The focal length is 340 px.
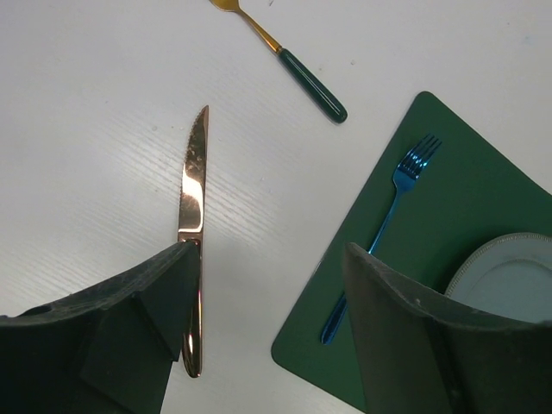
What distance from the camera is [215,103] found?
0.281 metres

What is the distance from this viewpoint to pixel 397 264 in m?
0.318

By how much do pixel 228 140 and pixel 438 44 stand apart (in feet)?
0.798

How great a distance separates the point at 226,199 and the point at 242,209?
0.016 metres

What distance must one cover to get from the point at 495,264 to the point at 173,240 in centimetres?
30.7

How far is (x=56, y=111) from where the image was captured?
0.818 ft

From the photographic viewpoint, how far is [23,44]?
24.6 cm

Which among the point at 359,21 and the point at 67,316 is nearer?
the point at 67,316

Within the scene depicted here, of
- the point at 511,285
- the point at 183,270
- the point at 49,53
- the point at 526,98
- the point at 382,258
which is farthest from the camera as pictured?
the point at 526,98

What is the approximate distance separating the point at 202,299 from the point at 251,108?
16.5cm

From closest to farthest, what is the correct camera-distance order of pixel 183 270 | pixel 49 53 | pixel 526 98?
pixel 183 270, pixel 49 53, pixel 526 98

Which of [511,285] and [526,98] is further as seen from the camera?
[526,98]

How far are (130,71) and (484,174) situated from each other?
1.151 feet

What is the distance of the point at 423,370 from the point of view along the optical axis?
2.52 inches

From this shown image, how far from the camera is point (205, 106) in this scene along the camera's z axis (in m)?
0.278

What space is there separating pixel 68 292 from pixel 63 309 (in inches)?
8.24

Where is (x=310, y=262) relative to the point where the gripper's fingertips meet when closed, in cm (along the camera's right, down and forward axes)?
(3.1, 3.0, 14.7)

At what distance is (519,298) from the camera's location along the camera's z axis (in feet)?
1.132

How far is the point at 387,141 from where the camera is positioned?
1.058ft

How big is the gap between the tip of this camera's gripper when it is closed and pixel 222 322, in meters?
0.152

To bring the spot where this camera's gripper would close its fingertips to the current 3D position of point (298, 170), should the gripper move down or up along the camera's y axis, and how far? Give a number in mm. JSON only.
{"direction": "up", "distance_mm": 51}

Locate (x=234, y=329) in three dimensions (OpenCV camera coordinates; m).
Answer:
(-0.037, 0.097, 0.277)

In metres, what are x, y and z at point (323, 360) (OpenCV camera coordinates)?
(0.039, 0.132, 0.296)

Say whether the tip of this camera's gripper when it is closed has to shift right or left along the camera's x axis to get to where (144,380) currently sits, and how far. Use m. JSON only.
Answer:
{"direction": "left", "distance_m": 0.032}

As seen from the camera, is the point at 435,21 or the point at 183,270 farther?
the point at 435,21

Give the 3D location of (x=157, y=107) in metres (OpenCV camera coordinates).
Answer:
(-0.098, -0.082, 0.268)

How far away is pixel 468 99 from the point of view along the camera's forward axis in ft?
1.151
